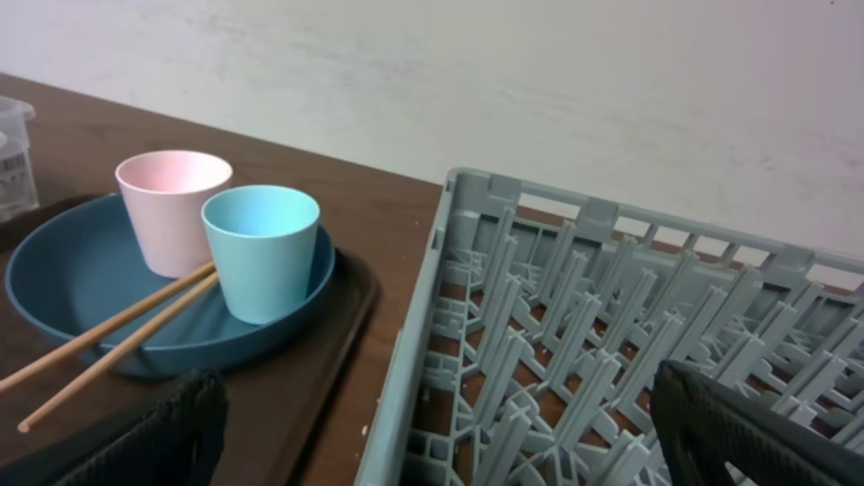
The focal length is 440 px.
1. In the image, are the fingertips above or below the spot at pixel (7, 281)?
Below
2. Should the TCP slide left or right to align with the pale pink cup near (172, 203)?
Left
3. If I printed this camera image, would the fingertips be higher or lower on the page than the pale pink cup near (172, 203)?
Lower
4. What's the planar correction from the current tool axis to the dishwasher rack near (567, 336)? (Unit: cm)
10.0cm to the right; 12.3cm down
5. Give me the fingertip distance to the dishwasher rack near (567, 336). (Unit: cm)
24.6cm
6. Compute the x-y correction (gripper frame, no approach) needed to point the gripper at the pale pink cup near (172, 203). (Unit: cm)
17.4cm to the left; 2.7cm down
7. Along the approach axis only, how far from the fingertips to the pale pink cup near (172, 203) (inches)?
8.0in
